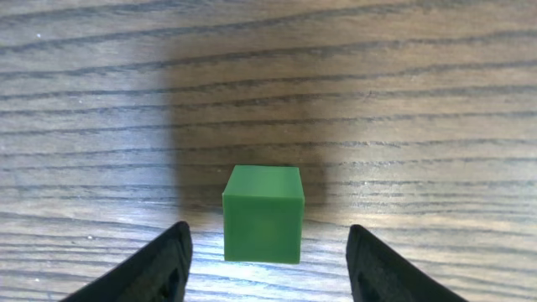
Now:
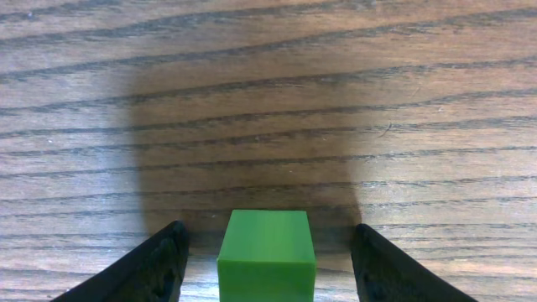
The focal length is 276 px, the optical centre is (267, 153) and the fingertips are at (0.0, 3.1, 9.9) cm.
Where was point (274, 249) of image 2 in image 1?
[270, 189]
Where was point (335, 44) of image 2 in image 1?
[324, 21]
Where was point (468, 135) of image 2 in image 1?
[436, 102]
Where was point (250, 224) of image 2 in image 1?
[250, 174]
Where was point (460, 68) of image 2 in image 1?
[428, 44]
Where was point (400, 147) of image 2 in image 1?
[379, 111]
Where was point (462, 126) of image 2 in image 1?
[431, 94]
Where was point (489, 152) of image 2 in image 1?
[454, 117]
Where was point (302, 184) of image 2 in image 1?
[295, 143]
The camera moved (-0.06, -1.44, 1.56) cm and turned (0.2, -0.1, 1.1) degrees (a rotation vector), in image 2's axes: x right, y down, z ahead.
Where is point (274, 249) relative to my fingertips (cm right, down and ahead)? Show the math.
Match in image 1: (270, 189)
Lens distortion: small
Without the rotation = (270, 189) rotated by (-0.2, 0.1, -1.1) degrees = (271, 190)
Disparity in y = 190 - 249 = -59 px
Pixels from centre = 190 - 153 = 37 px
Depth = (focal length × move down - pixels from centre × move ahead) / disparity = (276 × (-1.44) - 37 × 1.56) / (-59) = (-397.44 - 57.72) / (-59) = -455.16 / (-59) = 7.7 cm
Right of the camera = (x - centre x) × depth / focal length = (274 - 267) × 7.7 / 276 = 0.2 cm
Down from the camera = (y - centre y) × depth / focal length = (249 - 153) × 7.7 / 276 = 2.7 cm
From the fingertips = (right, down, depth) - fingertips = (0.2, 2.7, 7.7) - (0.0, 3.1, 9.9) = (0.2, -0.4, -2.2) cm
Between the fingers? maybe
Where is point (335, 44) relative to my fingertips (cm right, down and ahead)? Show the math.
Match in image 1: (324, 21)
Lens distortion: small
Without the rotation = (324, 21) rotated by (-0.2, 0.1, -1.1) degrees = (322, 21)
Disparity in y = 21 - 44 = -23 px
Pixels from centre = 21 - 153 = -132 px
Depth = (focal length × move down - pixels from centre × move ahead) / disparity = (276 × (-1.44) - (-132) × 1.56) / (-23) = (-397.44 - (-205.92)) / (-23) = -191.52 / (-23) = 8.3 cm
Right of the camera = (x - centre x) × depth / focal length = (335 - 267) × 8.3 / 276 = 2.0 cm
Down from the camera = (y - centre y) × depth / focal length = (44 - 153) × 8.3 / 276 = -3.3 cm
From the fingertips = (right, down, depth) - fingertips = (2.0, -3.3, 8.3) - (0.0, 3.1, 9.9) = (2.0, -6.4, -1.6) cm
Between the fingers? no
